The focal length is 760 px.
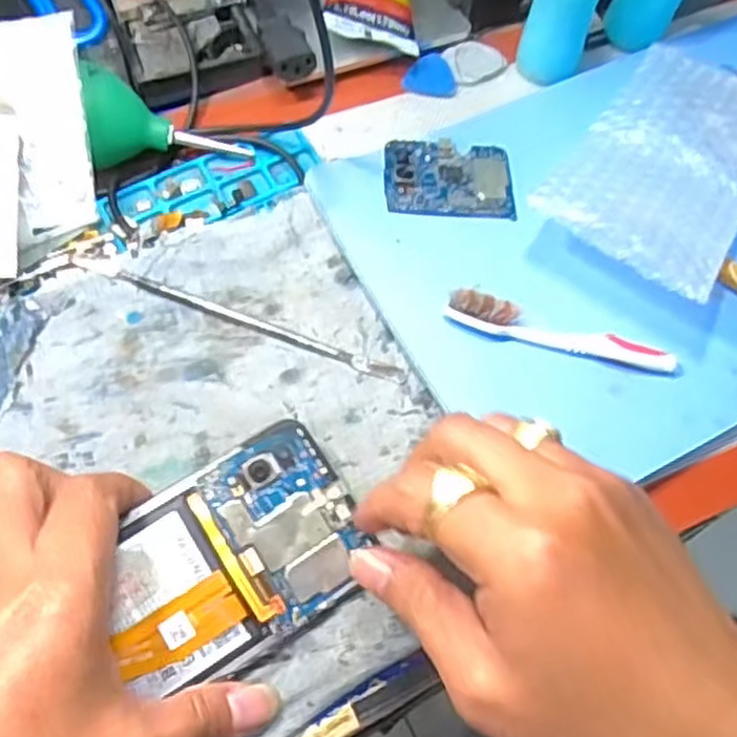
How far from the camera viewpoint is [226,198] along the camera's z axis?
1.255ft

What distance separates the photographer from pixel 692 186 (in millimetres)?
369

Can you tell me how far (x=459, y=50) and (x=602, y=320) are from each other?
0.628 ft

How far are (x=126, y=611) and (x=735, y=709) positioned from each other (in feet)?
0.66

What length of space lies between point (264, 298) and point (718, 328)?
218 millimetres

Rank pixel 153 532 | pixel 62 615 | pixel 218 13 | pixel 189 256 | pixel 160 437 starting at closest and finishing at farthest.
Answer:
pixel 62 615, pixel 153 532, pixel 160 437, pixel 189 256, pixel 218 13

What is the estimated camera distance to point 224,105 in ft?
1.36

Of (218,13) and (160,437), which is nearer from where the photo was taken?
(160,437)

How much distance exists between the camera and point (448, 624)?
0.24 metres

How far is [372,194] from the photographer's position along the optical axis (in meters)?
0.38

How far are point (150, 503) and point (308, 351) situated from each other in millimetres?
100

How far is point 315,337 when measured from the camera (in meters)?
0.35

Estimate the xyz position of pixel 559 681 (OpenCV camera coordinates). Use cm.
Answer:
(5.3, 8.7, 21.1)

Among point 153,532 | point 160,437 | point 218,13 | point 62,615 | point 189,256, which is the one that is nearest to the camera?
point 62,615

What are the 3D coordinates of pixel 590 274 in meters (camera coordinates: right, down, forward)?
(0.109, -0.046, 0.374)

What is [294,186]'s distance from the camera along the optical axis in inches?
15.03

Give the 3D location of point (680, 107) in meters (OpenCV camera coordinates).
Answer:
(0.163, -0.136, 0.397)

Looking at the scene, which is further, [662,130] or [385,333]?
[662,130]

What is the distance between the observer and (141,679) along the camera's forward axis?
10.73 inches

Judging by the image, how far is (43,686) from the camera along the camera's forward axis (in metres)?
0.21

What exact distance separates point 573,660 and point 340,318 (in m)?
0.19

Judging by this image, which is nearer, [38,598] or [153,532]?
[38,598]

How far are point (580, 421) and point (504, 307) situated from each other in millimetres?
61
